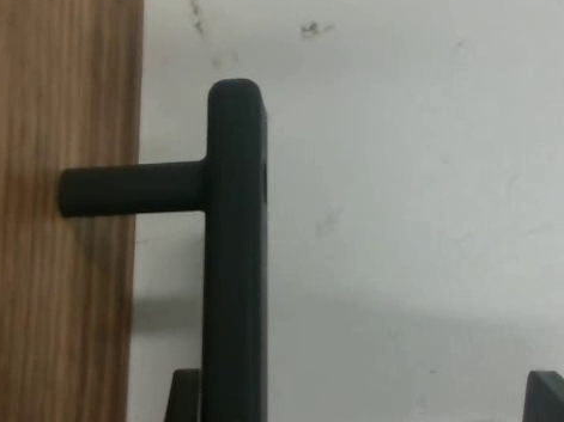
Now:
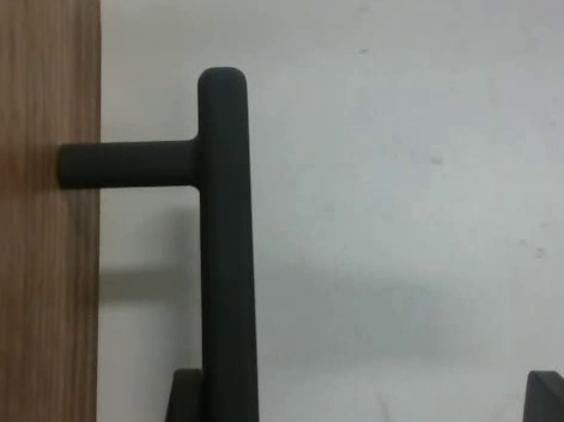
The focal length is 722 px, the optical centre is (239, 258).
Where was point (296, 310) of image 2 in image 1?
out of view
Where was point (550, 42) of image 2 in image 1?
out of view
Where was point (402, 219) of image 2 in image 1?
out of view
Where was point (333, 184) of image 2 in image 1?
out of view
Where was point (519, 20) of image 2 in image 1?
out of view
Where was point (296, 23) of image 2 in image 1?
out of view
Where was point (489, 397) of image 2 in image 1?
out of view
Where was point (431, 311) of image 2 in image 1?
out of view
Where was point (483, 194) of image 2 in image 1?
out of view
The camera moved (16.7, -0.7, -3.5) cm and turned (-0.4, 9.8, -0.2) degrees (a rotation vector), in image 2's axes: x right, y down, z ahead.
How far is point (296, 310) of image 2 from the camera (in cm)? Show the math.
Same point in image 1: out of view, so can't triangulate
Depth by eye ≈ 27.2 cm
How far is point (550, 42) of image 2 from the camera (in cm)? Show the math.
Same point in image 1: out of view, so can't triangulate
Depth by eye ≈ 29.3 cm
